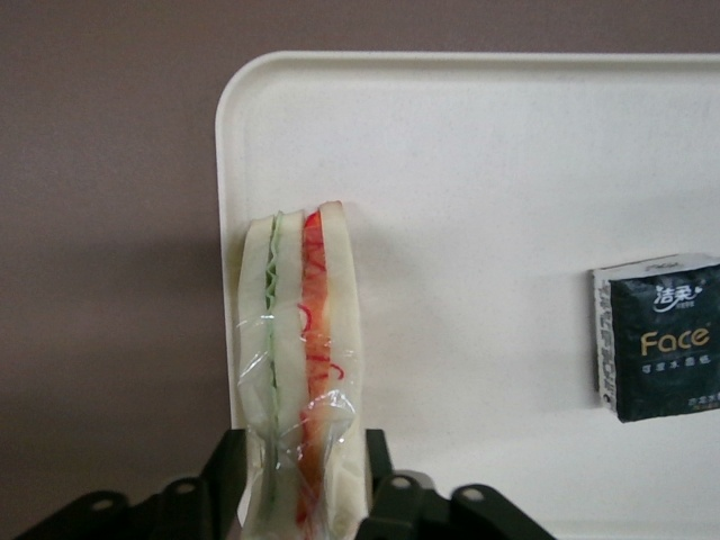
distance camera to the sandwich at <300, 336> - 16 cm
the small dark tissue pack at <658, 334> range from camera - 19 cm
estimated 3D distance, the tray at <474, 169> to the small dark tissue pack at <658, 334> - 11 cm
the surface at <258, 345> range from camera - 17 cm
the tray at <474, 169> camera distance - 21 cm
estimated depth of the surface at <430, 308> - 23 cm
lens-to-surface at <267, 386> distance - 16 cm
